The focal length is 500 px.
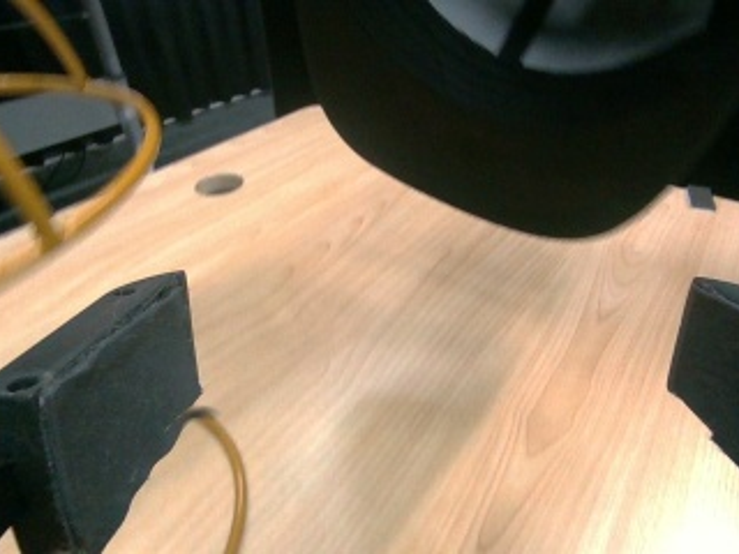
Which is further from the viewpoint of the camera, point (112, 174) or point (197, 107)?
point (197, 107)

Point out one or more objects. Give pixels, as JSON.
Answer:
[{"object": "cap", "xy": [497, 105]}]

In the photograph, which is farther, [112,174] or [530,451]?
[112,174]

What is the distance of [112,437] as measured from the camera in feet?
0.22

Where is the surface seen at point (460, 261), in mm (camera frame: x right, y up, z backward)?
(74, 12, -405)

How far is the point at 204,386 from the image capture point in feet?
1.01

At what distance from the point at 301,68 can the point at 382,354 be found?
139.8cm

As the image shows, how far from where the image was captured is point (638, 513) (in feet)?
0.76

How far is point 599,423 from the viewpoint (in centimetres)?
27.3

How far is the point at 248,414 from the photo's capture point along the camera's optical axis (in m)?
0.29

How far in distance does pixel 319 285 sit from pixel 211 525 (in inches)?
7.40

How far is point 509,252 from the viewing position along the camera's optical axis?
0.41m

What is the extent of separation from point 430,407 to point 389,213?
22.7cm

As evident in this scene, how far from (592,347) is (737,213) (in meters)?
0.26

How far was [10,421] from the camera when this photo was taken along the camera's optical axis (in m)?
0.06

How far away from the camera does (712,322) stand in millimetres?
79

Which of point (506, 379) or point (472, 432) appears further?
point (506, 379)

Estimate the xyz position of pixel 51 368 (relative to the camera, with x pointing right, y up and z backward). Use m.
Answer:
(-0.038, -0.011, -0.060)
